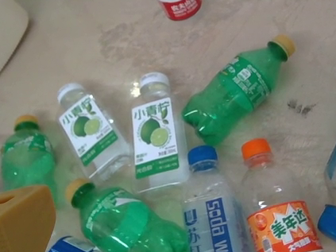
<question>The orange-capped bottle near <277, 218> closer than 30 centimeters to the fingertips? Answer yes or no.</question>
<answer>yes</answer>
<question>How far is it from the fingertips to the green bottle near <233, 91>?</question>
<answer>25.8 centimeters</answer>
